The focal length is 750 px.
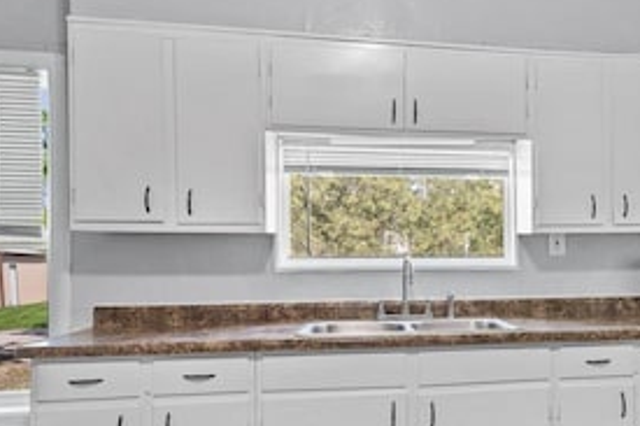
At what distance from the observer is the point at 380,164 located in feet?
11.7

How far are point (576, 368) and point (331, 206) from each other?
4.49 feet

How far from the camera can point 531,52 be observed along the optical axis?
3.21m

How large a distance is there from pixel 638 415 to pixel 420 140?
1.52 meters

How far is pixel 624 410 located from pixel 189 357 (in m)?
1.69

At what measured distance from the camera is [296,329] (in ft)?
10.5

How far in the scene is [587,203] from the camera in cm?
321

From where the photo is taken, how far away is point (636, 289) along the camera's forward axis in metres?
3.46

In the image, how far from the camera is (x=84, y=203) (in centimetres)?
319

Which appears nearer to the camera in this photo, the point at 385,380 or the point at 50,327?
the point at 385,380

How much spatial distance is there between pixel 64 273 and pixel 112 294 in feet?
0.71

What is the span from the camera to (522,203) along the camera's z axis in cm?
335

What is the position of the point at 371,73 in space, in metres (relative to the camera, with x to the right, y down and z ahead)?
(0.23, -0.59, 3.22)

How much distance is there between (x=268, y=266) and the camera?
345 centimetres

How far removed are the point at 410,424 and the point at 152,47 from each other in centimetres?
180

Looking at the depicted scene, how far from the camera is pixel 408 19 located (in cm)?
343

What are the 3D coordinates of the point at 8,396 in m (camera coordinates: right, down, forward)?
(-1.34, 0.82, 3.60)

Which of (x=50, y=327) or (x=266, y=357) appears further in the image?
(x=50, y=327)

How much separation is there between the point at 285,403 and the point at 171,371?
413mm

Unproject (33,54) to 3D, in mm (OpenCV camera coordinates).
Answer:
(-1180, -666, 3550)

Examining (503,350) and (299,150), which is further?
(299,150)
